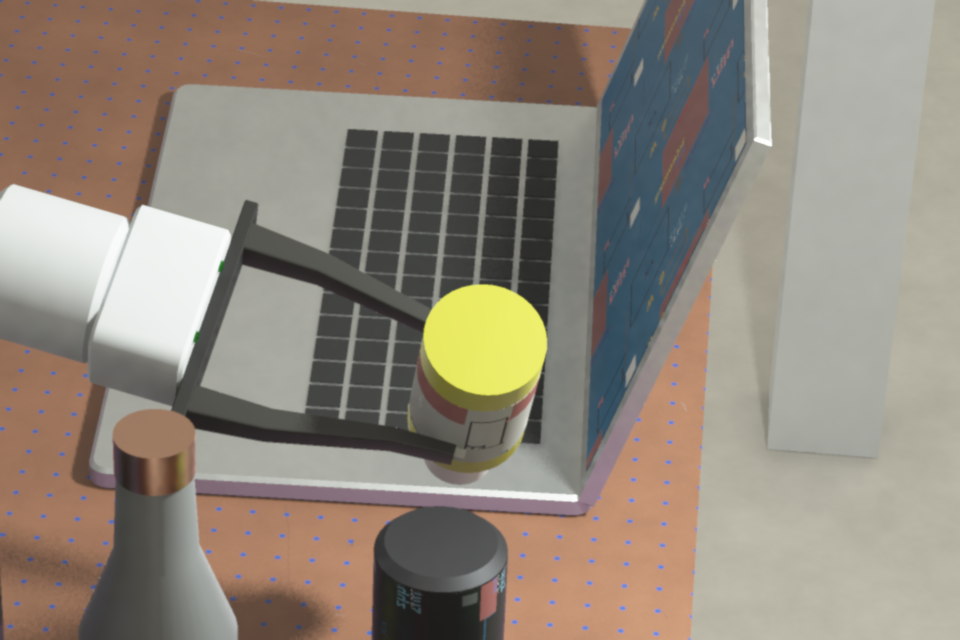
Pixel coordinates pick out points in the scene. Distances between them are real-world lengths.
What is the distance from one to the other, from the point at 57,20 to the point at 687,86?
450mm

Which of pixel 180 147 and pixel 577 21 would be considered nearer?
pixel 180 147

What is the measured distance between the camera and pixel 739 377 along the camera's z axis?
3.11 m

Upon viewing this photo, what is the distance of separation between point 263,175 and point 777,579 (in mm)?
1131

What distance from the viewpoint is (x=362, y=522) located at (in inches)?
64.48

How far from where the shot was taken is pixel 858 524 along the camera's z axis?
2.95 m

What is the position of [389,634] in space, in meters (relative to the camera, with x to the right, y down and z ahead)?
(-0.036, 0.124, 1.418)

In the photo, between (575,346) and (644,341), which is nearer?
(644,341)

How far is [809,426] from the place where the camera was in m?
3.00

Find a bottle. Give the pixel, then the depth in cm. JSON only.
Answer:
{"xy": [477, 378], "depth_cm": 141.4}

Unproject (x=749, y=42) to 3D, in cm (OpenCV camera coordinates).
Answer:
(12.0, -12.3, 159.4)

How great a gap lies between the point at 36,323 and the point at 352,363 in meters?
0.29

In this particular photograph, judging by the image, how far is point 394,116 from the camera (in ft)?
6.24

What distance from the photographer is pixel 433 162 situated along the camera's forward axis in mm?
1864

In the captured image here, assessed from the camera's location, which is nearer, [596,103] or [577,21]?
[596,103]

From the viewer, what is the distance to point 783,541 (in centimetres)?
292.7

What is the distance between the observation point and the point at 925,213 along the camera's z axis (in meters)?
3.33

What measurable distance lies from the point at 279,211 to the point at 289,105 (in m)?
0.10
